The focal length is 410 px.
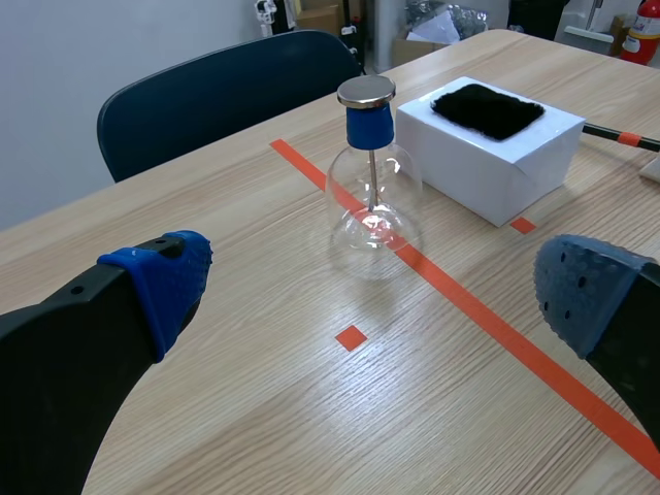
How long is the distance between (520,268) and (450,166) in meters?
0.127

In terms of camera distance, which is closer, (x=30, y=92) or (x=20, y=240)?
(x=20, y=240)

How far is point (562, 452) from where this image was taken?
264 mm

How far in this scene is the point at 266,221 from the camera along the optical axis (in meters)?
0.454

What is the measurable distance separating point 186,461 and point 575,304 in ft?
0.929

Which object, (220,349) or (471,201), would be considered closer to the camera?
(220,349)

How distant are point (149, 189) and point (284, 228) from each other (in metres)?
0.206

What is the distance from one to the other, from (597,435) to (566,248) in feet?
0.810

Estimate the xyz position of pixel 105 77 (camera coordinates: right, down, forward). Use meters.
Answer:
(-0.766, -0.597, 1.350)

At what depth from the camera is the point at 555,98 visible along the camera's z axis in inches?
22.75

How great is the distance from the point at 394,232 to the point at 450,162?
101mm

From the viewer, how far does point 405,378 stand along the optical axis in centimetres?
31.0

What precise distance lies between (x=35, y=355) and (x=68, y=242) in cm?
47.9

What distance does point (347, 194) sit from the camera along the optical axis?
1.203ft

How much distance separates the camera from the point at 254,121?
25.59 inches

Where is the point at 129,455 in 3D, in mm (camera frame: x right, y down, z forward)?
(-148, 145, 290)

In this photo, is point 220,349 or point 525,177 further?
point 525,177

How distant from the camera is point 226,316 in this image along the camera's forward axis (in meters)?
0.369

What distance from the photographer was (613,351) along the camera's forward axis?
84 millimetres

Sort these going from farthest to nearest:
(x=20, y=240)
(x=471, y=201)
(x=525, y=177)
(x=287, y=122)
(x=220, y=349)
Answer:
1. (x=287, y=122)
2. (x=20, y=240)
3. (x=471, y=201)
4. (x=525, y=177)
5. (x=220, y=349)

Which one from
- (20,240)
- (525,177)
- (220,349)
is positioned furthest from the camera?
(20,240)

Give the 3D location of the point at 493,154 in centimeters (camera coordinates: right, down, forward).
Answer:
(14.6, -9.2, 36.8)

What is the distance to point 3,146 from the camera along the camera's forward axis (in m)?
1.303
